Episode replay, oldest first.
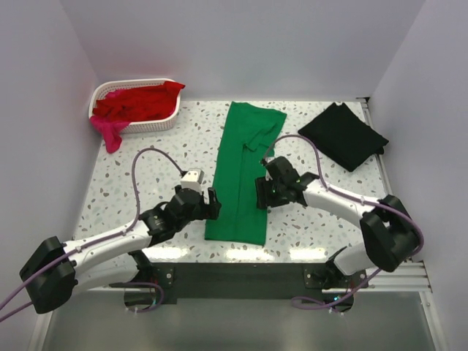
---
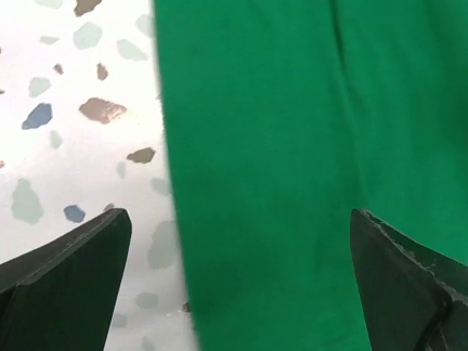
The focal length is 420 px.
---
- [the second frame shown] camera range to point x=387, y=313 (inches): 4
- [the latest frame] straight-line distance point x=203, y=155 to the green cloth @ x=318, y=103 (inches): 3
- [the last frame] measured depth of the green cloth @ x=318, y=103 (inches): 9
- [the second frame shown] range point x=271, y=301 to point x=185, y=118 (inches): 4
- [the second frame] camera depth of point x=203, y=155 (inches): 9
